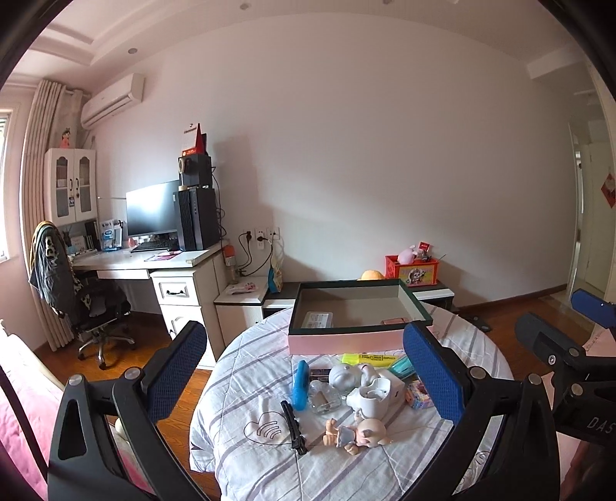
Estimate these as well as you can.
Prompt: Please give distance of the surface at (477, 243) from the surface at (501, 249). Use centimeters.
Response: ~31.9 cm.

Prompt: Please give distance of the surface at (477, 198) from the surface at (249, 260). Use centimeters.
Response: ~179.0 cm.

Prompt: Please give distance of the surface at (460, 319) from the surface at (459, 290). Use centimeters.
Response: ~144.8 cm.

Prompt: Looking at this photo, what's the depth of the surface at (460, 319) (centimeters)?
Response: ~45.3 cm.

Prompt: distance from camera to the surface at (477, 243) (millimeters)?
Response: ~1502 mm.

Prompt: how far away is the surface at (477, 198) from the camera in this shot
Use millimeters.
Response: ~1431 mm.

